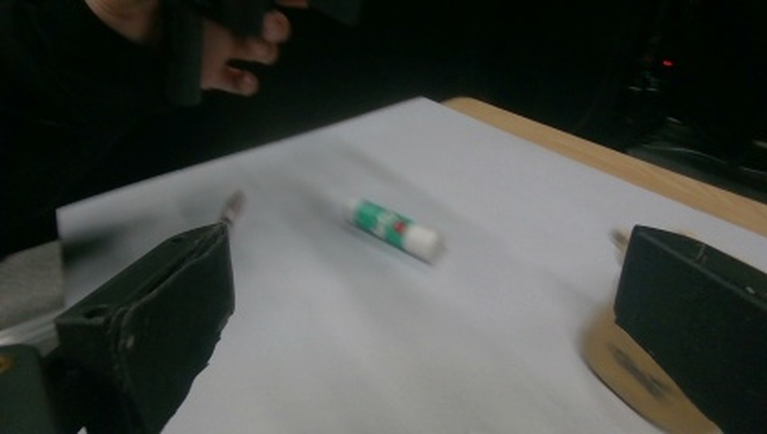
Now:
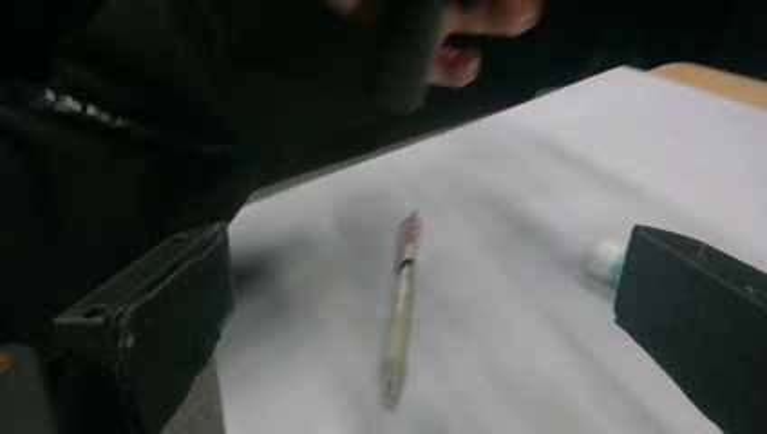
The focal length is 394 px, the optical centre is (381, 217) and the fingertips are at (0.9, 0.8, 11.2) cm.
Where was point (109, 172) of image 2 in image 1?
out of view
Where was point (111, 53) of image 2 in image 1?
out of view
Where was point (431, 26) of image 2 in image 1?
[191, 44]
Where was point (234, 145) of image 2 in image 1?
[68, 123]
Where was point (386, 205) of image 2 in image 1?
[225, 191]
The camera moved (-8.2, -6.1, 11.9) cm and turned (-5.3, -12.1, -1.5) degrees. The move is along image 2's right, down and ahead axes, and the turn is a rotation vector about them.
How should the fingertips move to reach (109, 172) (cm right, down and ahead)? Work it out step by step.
In image 1: out of view, so can't triangulate
Depth by eye ~ 17.3 cm
Right of the camera ~ -12.1 cm
Down from the camera ~ -2.0 cm
From the fingertips = (right, down, depth) - fingertips = (-12.1, -2.0, 17.3) - (0.9, 0.8, 11.2) = (-13.0, -2.8, 6.1) cm
Between the fingers? no
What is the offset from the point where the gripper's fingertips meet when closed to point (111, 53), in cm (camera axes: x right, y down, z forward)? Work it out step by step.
In image 1: out of view, so can't triangulate
Depth by eye ~ 15.4 cm
Right of the camera ~ -10.7 cm
Down from the camera ~ -6.5 cm
From the fingertips = (right, down, depth) - fingertips = (-10.7, -6.5, 15.4) - (0.9, 0.8, 11.2) = (-11.6, -7.3, 4.2) cm
Between the fingers? no
